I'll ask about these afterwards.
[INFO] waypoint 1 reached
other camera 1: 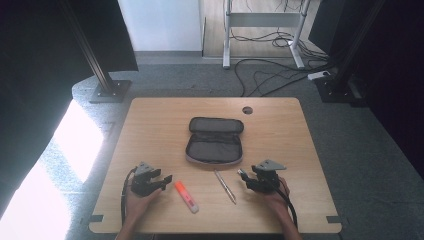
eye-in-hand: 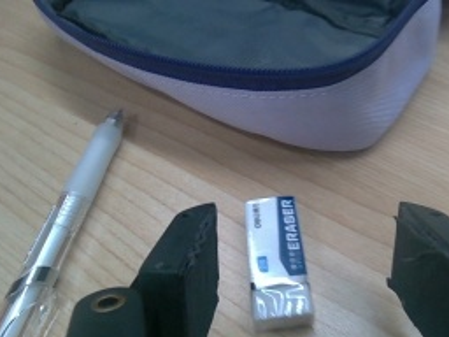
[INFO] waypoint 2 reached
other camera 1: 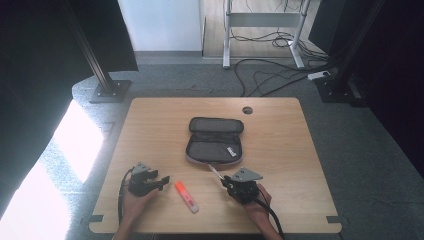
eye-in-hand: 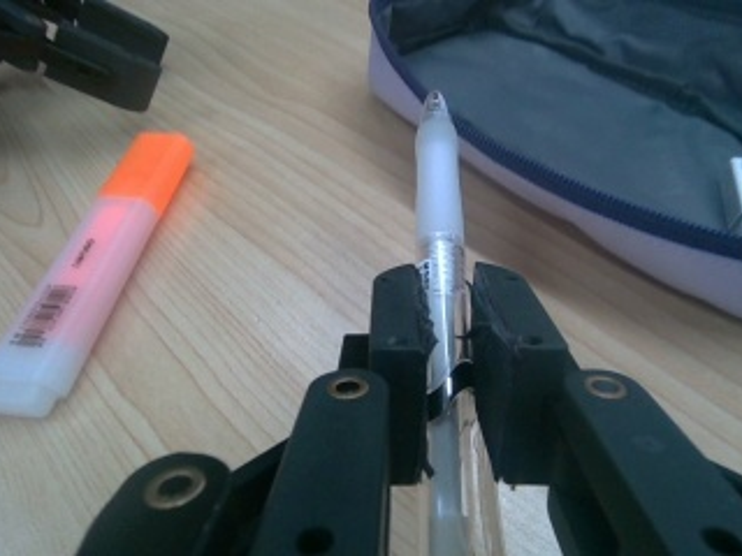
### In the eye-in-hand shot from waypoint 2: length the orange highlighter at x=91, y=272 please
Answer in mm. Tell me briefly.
around 120 mm

